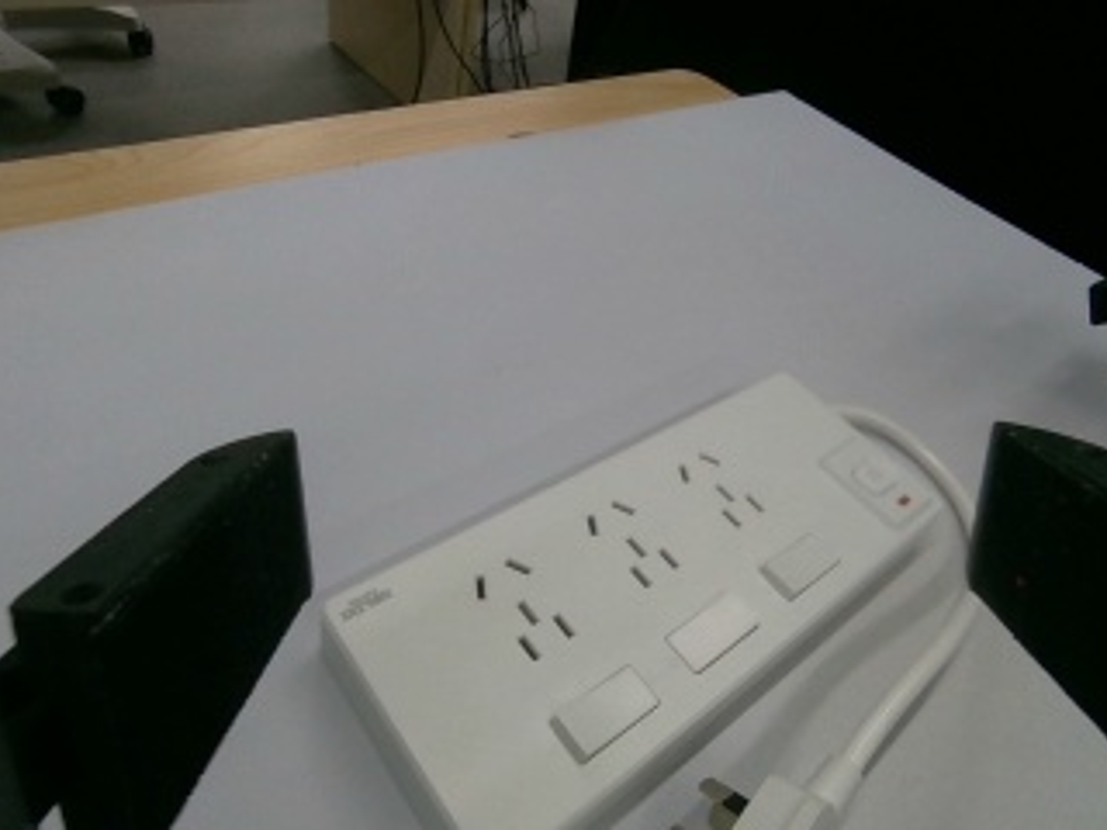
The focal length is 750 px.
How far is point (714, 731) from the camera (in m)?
0.223
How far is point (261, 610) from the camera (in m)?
0.085
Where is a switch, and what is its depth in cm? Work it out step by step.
Location: (603, 714)
Endpoints: (588, 692), (622, 736)
Size in pixels = sqrt((622 - 588)**2 + (736 - 692)**2) = 56 px
Real size ~ 1.4 cm
Depth = focal length * real size / size in pixels = 750 * 1.4 / 56 = 18.8 cm
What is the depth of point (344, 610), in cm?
20.8
